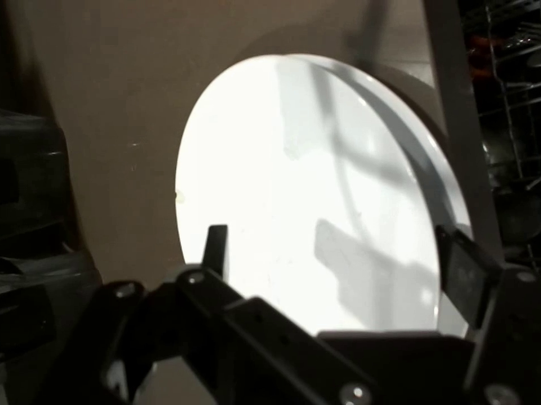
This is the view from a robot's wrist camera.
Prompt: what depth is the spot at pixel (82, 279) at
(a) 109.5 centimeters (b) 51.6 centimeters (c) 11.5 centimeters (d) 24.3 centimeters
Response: b

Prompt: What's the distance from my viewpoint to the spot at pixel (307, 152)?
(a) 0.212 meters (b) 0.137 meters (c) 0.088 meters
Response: a

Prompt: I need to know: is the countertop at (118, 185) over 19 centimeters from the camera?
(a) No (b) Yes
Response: b

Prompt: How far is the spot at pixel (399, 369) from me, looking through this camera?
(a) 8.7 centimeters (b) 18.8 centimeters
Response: a

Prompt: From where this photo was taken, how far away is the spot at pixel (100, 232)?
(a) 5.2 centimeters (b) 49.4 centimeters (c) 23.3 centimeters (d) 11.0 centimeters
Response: b

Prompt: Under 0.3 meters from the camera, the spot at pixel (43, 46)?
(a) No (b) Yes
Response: a

